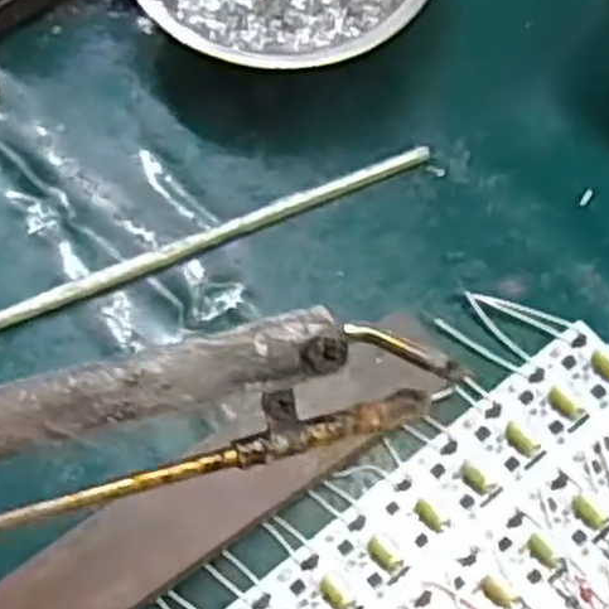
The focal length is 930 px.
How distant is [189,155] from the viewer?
1.280 feet

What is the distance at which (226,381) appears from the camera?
0.525ft

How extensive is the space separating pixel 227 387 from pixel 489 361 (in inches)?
8.50

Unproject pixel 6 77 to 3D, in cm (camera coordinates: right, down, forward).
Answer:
(-12.5, -9.4, 39.5)

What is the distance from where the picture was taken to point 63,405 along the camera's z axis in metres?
0.152

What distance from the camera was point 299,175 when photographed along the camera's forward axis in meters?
0.390

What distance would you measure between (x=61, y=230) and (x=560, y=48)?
226 millimetres

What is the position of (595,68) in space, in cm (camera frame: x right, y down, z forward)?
(12.3, -9.8, 42.1)

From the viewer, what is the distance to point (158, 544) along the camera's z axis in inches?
12.12

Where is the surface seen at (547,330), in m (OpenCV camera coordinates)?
(0.093, 0.011, 0.366)

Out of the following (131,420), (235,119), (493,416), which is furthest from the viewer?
(235,119)

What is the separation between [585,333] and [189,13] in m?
0.205

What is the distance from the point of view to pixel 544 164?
398 mm

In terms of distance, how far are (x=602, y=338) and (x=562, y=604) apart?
0.103 meters

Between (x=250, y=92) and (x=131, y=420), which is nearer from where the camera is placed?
(x=131, y=420)

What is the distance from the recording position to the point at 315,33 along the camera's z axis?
15.93 inches

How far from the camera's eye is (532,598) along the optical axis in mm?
322

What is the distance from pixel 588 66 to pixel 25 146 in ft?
0.784

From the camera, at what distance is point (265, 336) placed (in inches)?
6.44

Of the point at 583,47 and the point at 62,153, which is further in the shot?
the point at 583,47

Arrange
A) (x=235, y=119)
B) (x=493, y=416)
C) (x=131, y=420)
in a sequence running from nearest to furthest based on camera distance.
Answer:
(x=131, y=420) → (x=493, y=416) → (x=235, y=119)

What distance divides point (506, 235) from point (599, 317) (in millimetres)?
49

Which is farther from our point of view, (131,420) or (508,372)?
(508,372)
